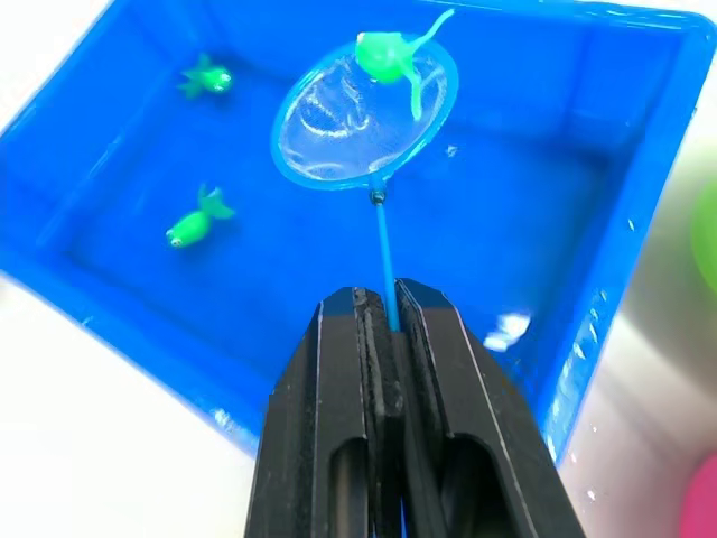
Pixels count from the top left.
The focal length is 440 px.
- less depth (point [379, 432] vs point [167, 84]): point [379, 432]
- less depth (point [566, 45] vs point [416, 446]): point [416, 446]
- less depth (point [241, 57] vs point [317, 315]): point [317, 315]
- depth to point [87, 504]: 21.9 centimeters
- real distance point [167, 84] to point [379, 432]: 29.0 centimeters
- direct distance point [566, 45]–point [317, 315]: 16.8 centimeters
